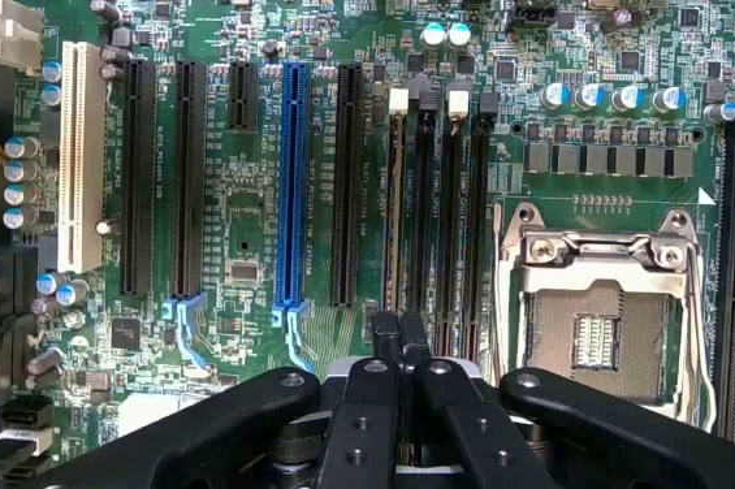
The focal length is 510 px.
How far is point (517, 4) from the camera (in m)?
0.182
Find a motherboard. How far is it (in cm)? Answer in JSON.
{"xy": [264, 241], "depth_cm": 19.8}
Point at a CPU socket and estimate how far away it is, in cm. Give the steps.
Pixel: (596, 320)
Edges: (495, 308), (701, 317)
Apparent span = √((701 − 495)² + (317 − 308)²) = 206 px
Physical span ≈ 7.4 cm
Depth = focal length × physical span / apparent span = 510 × 7.4 / 206 = 18.3 cm
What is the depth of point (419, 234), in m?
0.191
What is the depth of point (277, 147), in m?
0.198
